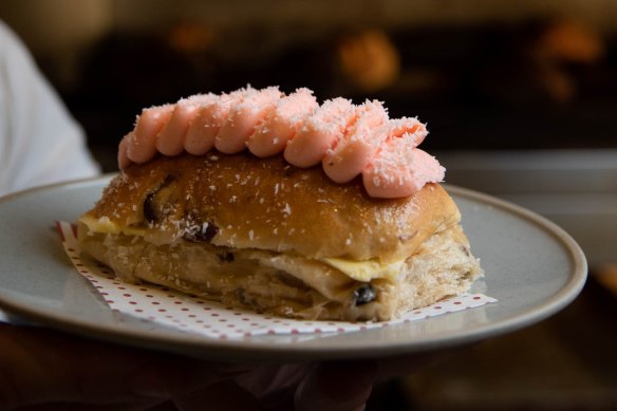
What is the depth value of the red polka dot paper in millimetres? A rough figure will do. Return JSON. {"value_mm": 420}
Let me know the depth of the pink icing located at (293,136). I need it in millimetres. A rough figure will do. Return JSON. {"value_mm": 446}
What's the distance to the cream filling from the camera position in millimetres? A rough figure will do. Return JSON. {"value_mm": 422}
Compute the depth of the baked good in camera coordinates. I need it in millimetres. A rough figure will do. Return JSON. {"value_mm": 430}
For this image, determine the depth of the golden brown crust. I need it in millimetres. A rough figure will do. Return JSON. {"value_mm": 436}
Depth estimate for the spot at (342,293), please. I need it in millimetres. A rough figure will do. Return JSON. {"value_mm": 419}
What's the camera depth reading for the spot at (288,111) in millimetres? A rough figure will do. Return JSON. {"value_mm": 451}
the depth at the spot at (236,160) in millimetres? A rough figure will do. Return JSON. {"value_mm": 455}
